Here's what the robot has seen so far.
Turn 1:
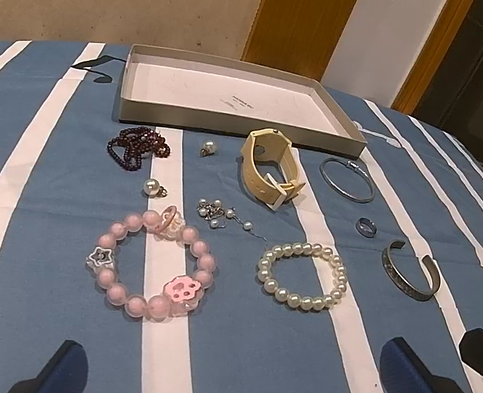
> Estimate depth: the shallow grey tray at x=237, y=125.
Looks like 375 millimeters.
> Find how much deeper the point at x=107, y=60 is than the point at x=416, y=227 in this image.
That's about 97 millimeters.
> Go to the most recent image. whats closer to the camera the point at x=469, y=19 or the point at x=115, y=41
Closer: the point at x=115, y=41
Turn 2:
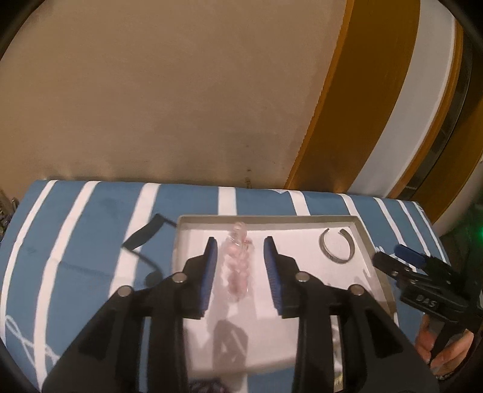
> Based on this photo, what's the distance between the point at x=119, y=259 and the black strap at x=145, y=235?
Just about 51 millimeters.
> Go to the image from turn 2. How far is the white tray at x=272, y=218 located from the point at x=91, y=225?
Approximately 279 millimeters.
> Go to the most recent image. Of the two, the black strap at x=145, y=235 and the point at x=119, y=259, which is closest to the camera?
The closer one is the point at x=119, y=259.
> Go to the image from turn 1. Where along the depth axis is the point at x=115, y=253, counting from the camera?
It's about 226 millimeters away.
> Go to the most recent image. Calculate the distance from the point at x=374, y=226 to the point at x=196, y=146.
They're about 396 millimeters apart.
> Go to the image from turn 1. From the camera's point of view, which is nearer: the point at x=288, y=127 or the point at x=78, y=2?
The point at x=288, y=127 is closer to the camera.
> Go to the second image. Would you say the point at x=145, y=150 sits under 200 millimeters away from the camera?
no
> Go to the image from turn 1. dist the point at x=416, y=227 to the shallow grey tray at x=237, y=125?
My estimate is 233 millimeters.
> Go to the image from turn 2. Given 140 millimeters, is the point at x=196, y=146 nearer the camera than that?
no
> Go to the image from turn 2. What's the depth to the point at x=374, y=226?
I'd say 320 millimeters.
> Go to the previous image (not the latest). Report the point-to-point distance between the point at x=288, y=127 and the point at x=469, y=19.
That's roughly 1002 millimeters.
